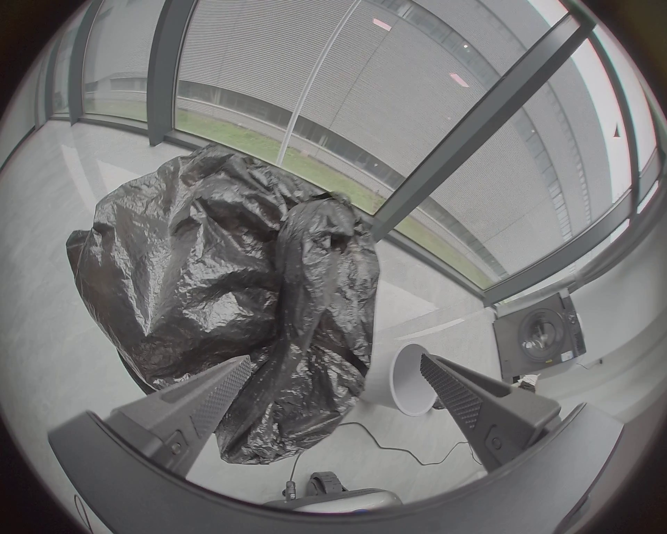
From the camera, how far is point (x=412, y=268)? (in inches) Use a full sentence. The camera is separated from point (x=412, y=268) by 42.1 in.
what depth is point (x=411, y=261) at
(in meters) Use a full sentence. The distance from the camera to point (x=411, y=261) is 1.100 m.
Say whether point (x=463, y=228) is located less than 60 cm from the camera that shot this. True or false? false
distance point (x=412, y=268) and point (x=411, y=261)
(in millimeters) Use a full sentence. Going straight from point (x=412, y=268) to point (x=411, y=261) covers 54 mm.
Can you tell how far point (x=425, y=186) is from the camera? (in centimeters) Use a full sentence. Point (x=425, y=186) appears at a camera distance of 69.6 cm.
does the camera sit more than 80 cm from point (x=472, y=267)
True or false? true
